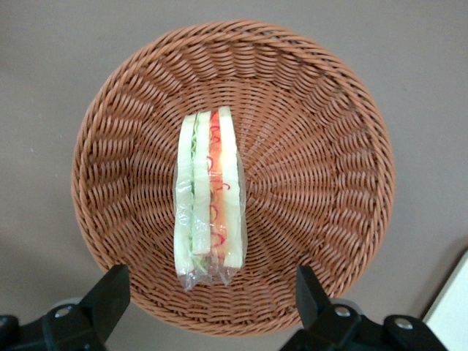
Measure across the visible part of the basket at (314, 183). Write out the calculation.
Actual size ≈ 28.9 cm
Edges: (98, 262), (367, 93)
Size in pixels = √((367 − 98)² + (262 − 93)²) = 318 px
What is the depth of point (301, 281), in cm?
13.3
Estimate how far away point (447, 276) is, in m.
0.330
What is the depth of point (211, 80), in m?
0.281
